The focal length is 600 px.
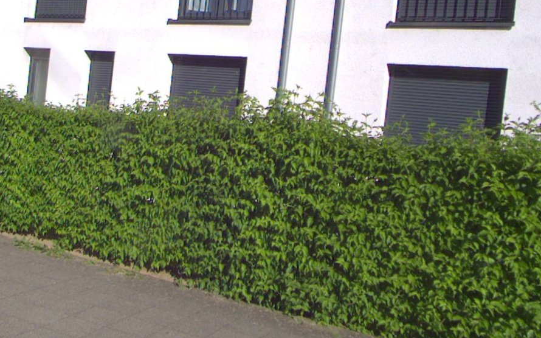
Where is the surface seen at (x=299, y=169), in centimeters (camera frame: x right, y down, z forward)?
(22, 0, 483)

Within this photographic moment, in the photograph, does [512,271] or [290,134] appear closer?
[512,271]

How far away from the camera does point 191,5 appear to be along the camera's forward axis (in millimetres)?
9905

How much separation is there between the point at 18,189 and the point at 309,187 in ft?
10.9

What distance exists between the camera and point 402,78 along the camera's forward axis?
27.5 ft

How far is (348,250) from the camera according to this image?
4.74 m

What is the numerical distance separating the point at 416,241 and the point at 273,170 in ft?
3.99

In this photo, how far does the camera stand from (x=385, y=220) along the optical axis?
4645mm

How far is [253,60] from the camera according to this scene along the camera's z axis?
29.5ft

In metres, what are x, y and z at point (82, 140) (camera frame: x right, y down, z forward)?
(-1.90, -0.27, 5.89)

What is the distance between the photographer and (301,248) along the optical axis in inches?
190

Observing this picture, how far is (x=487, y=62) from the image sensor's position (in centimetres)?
781

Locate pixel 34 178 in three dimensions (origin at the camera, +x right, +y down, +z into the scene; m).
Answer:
(-2.49, 0.10, 6.09)

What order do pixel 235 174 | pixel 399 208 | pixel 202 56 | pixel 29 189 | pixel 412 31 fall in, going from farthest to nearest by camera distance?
pixel 202 56
pixel 412 31
pixel 29 189
pixel 235 174
pixel 399 208

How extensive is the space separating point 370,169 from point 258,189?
90 cm

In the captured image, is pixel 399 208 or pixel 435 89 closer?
pixel 399 208

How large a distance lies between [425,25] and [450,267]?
4.32 m

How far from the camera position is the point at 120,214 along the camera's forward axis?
221 inches

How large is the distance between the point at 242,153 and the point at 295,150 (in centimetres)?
64

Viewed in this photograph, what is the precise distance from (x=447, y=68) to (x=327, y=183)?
4.10 metres

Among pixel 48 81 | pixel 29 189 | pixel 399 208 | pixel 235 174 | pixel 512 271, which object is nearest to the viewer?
pixel 512 271

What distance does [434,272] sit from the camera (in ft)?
14.8

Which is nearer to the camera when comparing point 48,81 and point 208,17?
point 208,17
